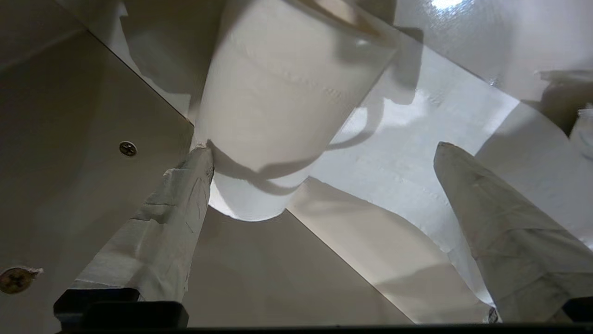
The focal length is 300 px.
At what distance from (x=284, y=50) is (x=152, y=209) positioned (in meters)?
0.066

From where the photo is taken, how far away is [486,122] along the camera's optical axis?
15.3 cm

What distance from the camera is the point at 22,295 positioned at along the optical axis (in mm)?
93

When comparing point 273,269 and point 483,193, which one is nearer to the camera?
point 483,193

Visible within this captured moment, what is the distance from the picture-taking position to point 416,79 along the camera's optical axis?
0.471 feet

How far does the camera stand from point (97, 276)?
0.074 metres

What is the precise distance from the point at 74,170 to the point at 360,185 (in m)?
0.152

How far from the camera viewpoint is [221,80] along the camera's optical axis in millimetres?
113

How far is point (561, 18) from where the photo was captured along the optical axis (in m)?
0.119

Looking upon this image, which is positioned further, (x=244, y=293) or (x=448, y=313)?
(x=448, y=313)

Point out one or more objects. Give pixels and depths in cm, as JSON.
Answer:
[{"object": "toilet-paper roll", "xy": [277, 93], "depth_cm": 10.7}]

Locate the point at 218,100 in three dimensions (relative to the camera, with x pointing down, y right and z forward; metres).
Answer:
(-0.026, -0.030, 0.119)

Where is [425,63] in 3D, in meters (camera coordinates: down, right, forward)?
(-0.049, 0.061, 0.138)

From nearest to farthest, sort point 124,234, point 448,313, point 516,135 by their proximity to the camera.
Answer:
1. point 124,234
2. point 516,135
3. point 448,313

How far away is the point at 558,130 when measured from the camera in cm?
14.5

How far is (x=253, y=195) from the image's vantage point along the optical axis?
0.143 metres

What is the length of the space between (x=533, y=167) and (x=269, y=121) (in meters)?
0.145

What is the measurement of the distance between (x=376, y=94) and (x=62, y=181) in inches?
5.60
